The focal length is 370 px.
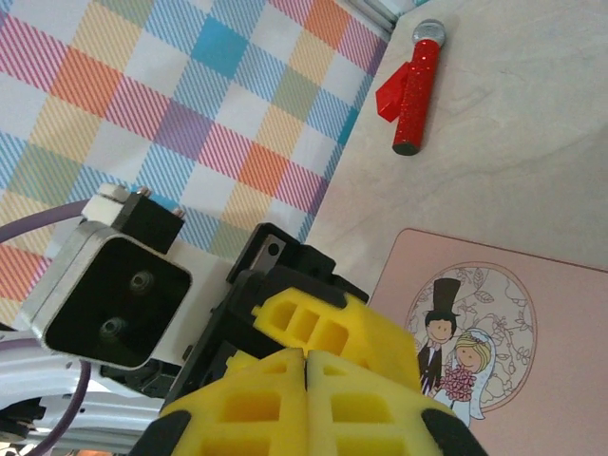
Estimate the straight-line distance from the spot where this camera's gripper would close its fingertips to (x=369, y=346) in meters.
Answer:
0.03

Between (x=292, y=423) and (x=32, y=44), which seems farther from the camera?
(x=32, y=44)

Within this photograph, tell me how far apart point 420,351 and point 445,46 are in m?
0.51

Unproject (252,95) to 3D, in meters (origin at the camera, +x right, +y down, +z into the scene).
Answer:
(-0.096, -0.271, 0.752)

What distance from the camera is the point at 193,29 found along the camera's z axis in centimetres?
69.0

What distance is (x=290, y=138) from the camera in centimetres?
79.7

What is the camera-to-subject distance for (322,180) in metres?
0.84

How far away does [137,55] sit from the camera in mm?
659

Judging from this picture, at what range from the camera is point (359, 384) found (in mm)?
73

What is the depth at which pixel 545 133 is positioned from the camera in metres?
0.39

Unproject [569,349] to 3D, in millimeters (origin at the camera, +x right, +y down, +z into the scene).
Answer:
(165, 73, 226)

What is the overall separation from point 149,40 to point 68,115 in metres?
0.19

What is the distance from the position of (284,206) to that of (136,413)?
0.50 meters

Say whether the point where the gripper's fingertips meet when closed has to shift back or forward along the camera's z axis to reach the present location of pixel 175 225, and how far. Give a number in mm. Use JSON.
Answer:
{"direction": "forward", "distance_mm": 52}

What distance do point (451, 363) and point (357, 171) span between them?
45.2cm

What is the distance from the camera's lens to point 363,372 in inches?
3.04

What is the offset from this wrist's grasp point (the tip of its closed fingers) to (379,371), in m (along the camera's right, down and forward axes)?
(0.022, 0.006, 0.014)

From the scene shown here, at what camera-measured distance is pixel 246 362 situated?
0.14 metres

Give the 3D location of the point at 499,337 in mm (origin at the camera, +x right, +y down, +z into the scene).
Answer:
(143, 77, 265)

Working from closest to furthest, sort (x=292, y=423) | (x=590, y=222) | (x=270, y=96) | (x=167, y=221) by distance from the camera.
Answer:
(x=292, y=423)
(x=167, y=221)
(x=590, y=222)
(x=270, y=96)

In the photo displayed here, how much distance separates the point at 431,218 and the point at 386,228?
3.38 inches

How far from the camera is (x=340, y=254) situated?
638mm

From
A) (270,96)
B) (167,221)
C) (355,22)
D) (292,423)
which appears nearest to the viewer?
(292,423)

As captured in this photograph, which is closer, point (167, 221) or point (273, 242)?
point (167, 221)

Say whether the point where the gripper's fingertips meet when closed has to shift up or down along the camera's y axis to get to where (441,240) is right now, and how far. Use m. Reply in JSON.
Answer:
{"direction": "up", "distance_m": 0.025}

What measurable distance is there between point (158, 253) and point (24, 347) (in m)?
0.28
